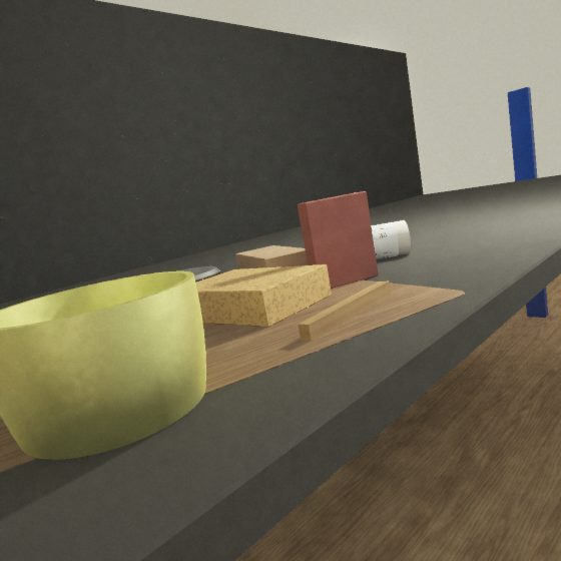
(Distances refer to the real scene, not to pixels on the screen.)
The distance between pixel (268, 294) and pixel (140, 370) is 17.3 cm.
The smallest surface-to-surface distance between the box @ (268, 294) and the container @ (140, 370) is 8.5 cm.
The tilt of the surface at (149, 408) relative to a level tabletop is 80 deg.
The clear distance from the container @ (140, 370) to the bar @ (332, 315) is 7.3 cm.
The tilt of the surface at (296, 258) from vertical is 1 deg.
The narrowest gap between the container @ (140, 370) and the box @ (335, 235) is 19.4 cm.
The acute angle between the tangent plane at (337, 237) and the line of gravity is 0 deg.
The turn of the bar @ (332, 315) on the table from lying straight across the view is 50 deg.
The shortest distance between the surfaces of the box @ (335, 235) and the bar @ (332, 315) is 7.0 cm.
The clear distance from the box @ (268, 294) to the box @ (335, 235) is 1.4 cm.
